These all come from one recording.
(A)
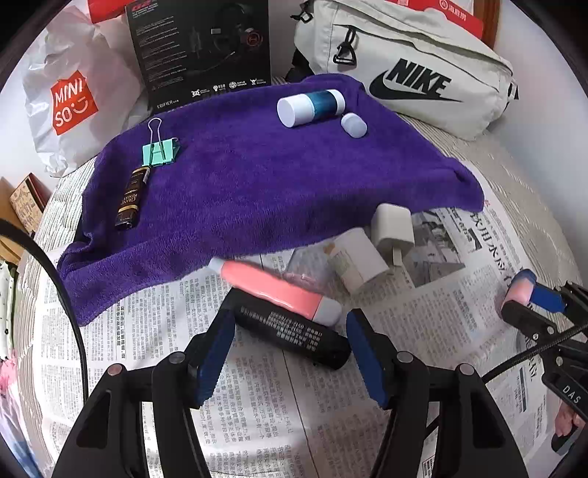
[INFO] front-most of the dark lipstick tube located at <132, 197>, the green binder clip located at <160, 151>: The dark lipstick tube.
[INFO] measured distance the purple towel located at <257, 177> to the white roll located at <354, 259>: 11.3 centimeters.
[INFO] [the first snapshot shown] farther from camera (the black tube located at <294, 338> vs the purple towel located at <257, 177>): The purple towel.
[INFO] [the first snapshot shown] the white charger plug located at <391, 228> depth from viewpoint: 13.3 centimeters.
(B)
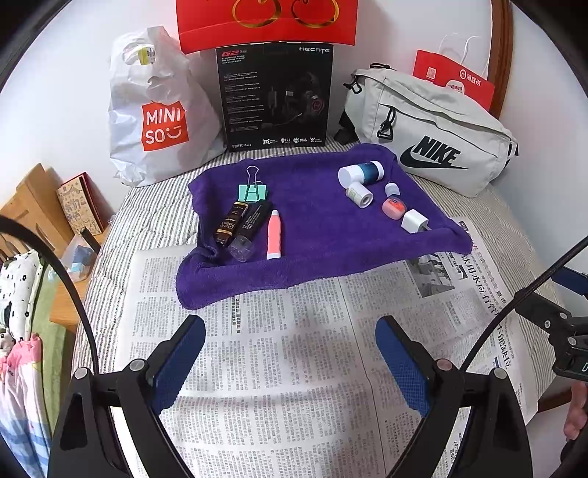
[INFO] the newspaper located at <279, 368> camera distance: 19.3 centimeters.
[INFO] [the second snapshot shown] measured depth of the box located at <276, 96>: 34.8 centimeters.
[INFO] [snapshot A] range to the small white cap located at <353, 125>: 20.4 centimeters.
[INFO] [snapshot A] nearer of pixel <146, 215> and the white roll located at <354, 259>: The white roll located at <354, 259>.
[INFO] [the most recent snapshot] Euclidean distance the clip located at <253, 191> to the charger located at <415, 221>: 23.4 centimeters.
